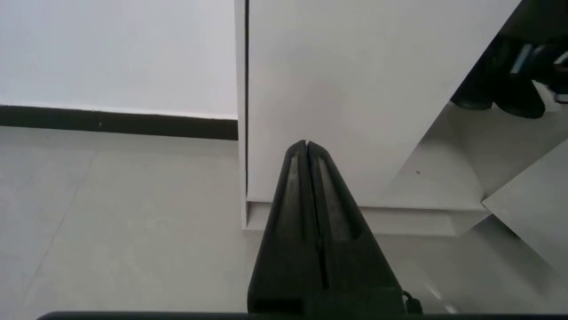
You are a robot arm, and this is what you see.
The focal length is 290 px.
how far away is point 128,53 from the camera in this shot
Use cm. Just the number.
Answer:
46.9
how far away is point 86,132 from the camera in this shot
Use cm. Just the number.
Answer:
58.9
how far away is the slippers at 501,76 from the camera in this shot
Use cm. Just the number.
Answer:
30.8
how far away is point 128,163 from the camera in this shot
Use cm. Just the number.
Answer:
56.0
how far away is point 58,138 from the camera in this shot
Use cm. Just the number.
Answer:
57.7
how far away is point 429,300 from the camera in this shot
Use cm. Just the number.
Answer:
48.4
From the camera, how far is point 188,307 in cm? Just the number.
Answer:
43.9
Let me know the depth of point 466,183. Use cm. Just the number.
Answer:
46.7
